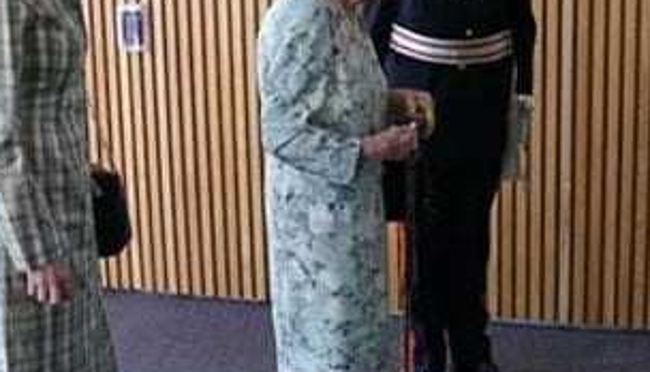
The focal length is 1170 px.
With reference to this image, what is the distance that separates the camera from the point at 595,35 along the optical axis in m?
4.23

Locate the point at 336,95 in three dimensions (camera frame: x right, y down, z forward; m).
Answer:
(0.03, -0.22, 2.79)

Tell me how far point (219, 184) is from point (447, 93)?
4.90 feet

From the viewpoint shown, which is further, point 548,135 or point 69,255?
point 548,135

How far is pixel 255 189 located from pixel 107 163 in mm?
641

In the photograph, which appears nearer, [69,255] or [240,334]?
[69,255]

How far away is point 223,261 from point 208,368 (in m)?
0.77

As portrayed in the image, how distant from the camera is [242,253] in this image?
487 cm

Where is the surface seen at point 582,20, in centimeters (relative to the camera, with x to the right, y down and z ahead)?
(95, -61, 423)

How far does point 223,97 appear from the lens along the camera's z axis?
15.6ft

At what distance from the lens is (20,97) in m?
2.35

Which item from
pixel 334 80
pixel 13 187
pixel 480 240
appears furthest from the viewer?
pixel 480 240

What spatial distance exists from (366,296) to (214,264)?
6.89 feet

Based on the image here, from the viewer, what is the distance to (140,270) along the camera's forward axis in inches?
198

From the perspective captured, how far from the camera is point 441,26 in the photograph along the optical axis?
359 cm

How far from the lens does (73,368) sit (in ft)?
8.56

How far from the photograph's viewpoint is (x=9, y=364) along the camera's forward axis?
8.17 ft

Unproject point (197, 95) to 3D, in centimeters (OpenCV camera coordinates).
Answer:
(-50, -36, 478)

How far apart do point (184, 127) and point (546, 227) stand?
1.52 meters

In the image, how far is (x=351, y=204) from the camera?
282 cm

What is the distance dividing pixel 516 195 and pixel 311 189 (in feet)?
5.91

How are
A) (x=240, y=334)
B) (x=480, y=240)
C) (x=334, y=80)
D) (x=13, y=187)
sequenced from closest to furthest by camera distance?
(x=13, y=187), (x=334, y=80), (x=480, y=240), (x=240, y=334)
